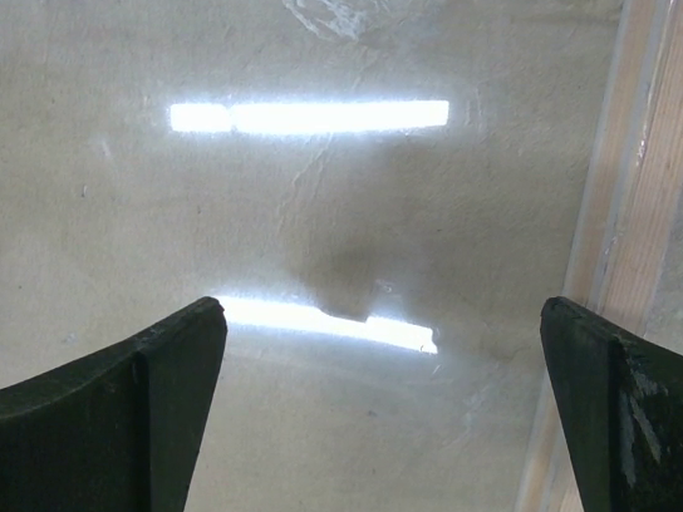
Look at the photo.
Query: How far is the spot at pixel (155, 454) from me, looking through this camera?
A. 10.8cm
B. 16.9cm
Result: A
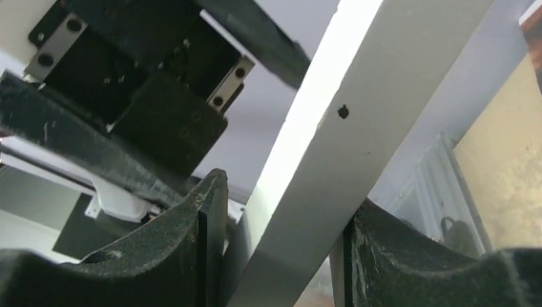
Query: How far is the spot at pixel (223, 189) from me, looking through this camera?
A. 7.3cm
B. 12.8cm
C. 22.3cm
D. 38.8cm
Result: B
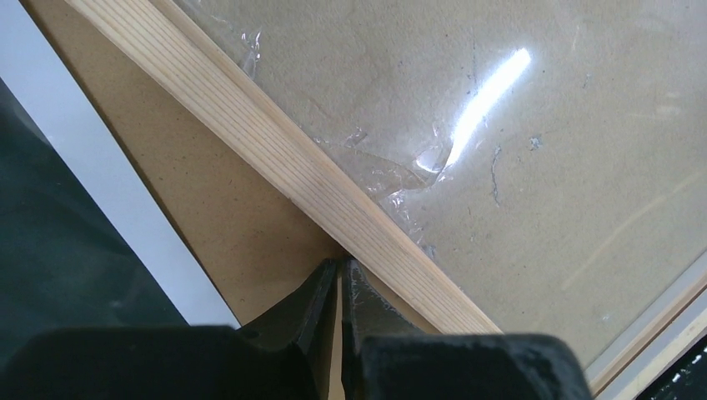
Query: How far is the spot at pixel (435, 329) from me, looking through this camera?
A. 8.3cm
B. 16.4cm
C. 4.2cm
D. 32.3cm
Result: B
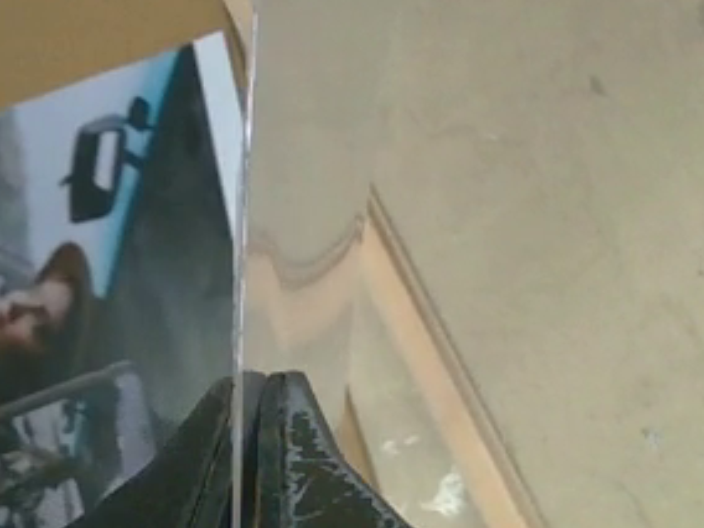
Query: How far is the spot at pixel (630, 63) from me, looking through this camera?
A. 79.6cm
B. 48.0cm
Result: B
